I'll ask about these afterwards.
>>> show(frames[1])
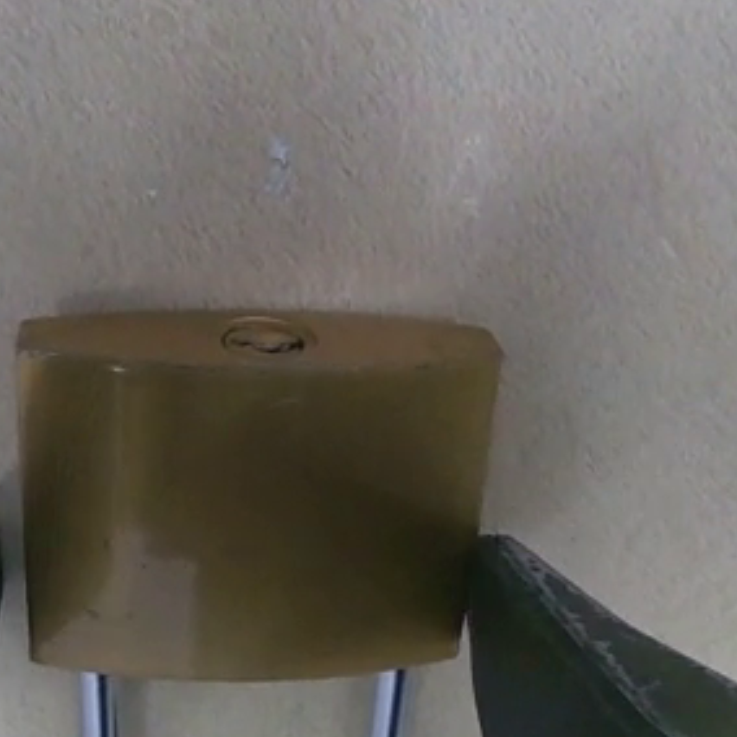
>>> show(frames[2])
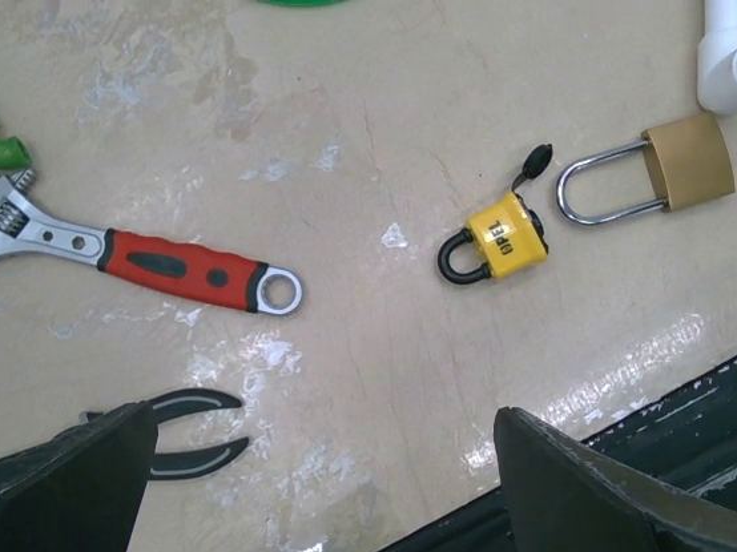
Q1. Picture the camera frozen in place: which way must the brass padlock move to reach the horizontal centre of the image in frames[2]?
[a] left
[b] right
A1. [a]

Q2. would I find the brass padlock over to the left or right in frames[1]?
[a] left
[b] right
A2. [a]

